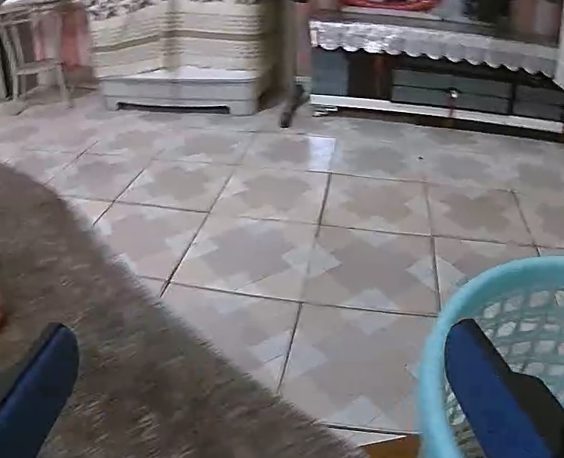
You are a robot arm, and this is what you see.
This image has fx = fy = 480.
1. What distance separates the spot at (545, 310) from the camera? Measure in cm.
31.9
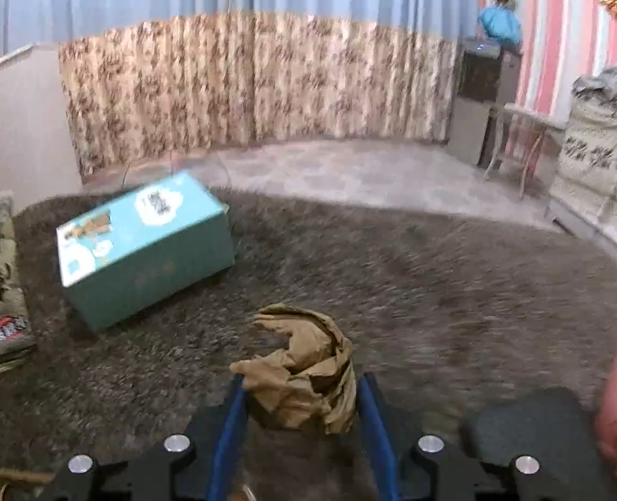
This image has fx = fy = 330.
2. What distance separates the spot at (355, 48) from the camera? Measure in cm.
203.4
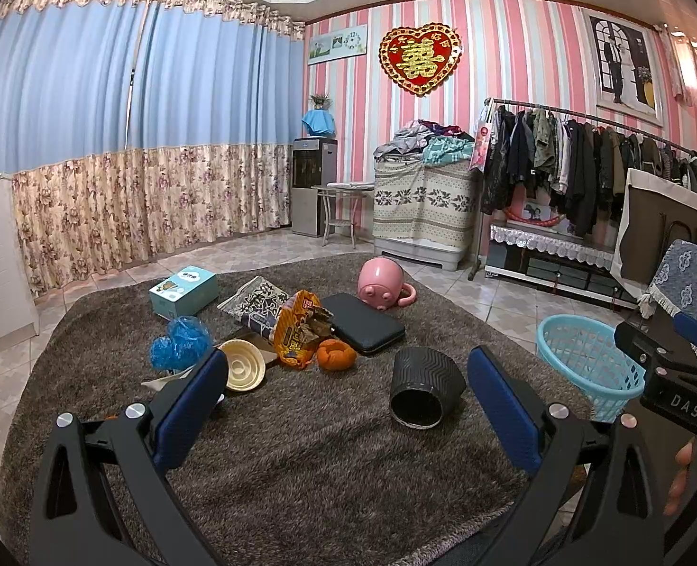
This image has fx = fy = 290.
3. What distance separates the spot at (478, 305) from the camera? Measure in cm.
164.2
